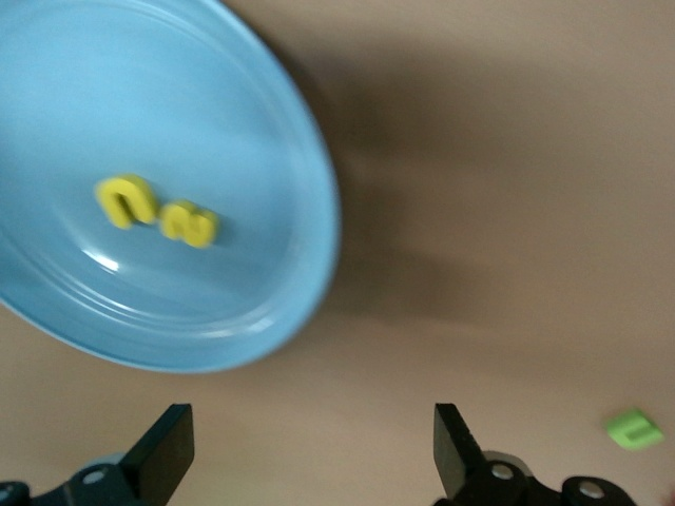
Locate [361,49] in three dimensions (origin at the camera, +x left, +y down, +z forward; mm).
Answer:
(-8, -82, 160)

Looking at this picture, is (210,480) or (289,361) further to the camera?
(210,480)

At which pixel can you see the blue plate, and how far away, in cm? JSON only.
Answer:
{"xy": [305, 158], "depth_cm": 16.8}

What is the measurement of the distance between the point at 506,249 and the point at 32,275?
24.8 centimetres

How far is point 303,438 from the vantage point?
29.1 centimetres

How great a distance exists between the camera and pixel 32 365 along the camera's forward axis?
277 mm

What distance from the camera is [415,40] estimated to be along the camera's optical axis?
0.513ft

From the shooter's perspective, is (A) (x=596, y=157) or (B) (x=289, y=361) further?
(B) (x=289, y=361)

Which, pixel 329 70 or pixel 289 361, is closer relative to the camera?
pixel 329 70

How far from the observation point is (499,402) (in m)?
0.254

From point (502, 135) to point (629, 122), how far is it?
49 mm

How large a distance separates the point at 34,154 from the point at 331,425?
23.4cm

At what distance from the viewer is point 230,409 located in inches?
11.13

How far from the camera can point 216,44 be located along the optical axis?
15.5 centimetres

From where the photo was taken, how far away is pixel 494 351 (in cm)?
23.3

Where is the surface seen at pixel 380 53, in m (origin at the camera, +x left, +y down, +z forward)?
(-0.015, -0.080, 0.160)

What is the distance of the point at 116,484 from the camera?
0.100m

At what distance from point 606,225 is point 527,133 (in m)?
0.061
